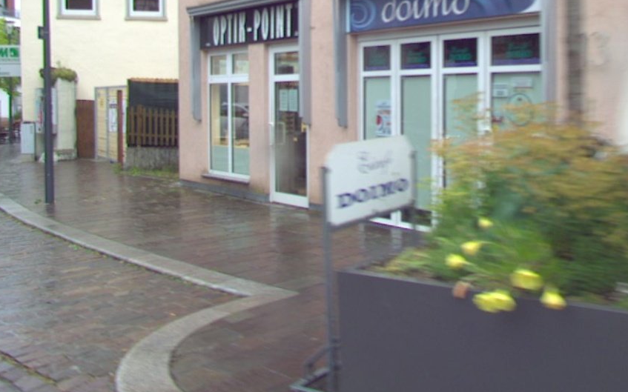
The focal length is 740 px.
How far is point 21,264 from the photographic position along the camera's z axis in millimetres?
21210

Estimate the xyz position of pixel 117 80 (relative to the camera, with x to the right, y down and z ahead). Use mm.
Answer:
(-5638, -3239, 21335)

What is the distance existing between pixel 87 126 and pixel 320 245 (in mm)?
12107

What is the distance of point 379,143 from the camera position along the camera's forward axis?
9156 mm

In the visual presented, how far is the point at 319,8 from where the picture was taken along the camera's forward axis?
9625 mm

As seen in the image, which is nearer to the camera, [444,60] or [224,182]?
[444,60]

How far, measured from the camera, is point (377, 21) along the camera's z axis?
8.67 meters

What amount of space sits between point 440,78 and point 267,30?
3.33 metres

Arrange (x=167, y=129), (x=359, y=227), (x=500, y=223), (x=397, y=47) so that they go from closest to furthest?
1. (x=500, y=223)
2. (x=397, y=47)
3. (x=359, y=227)
4. (x=167, y=129)

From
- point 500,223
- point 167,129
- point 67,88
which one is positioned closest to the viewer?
point 500,223

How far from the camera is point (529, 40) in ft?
23.4

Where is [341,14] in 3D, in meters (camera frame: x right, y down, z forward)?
(0.34, -2.19, 9.01)

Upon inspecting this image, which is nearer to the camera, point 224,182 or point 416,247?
point 416,247

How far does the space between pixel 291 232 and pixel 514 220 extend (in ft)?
23.1

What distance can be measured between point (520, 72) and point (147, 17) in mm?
19515

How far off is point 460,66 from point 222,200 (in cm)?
529

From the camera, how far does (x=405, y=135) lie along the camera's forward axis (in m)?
8.73

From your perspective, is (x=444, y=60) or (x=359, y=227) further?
(x=359, y=227)

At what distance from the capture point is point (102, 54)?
21184 mm

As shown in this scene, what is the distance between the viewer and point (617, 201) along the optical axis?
2.62m

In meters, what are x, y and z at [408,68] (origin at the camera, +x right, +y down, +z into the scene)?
(1.34, -1.76, 10.37)

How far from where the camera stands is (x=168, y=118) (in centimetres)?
1672

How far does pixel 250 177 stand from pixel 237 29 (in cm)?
225
